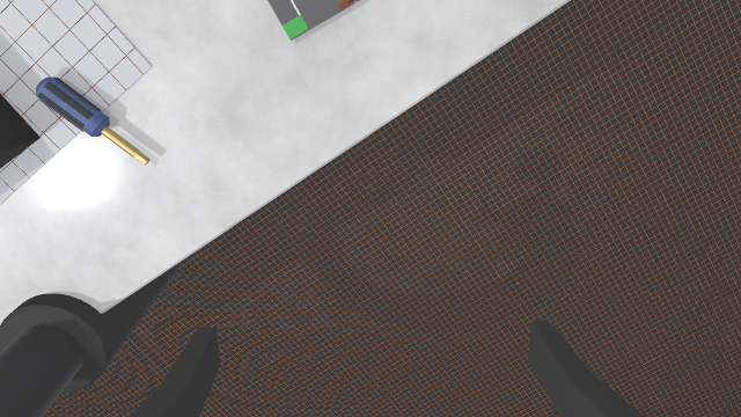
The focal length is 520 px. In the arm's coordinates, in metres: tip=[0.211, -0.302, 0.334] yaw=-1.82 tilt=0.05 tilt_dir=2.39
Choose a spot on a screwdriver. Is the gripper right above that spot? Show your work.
Screwdriver: at (82, 114)
Where the gripper would land: (370, 127)
Error right in the picture ≈ -0.203 m
Error up in the picture ≈ 0.016 m
Picture right, in the arm's axes = (cos(yaw), sin(yaw)) = (cos(-1.82), sin(-1.82)) = (-0.247, -0.969)
Picture up, in the arm's axes = (-sin(yaw), cos(yaw)) = (0.969, -0.247)
Move = error right · picture right + error up · picture up = -0.203 · (-0.247, -0.969) + 0.016 · (0.969, -0.247) = (0.066, 0.193) m
Goal = tip + move = (0.211, -0.302) + (0.066, 0.193) = (0.277, -0.109) m
Distance to move = √(0.066² + 0.193²) = 0.204 m
Lined up (within 0.02 m)? 0.204 ≥ 0.02, so no
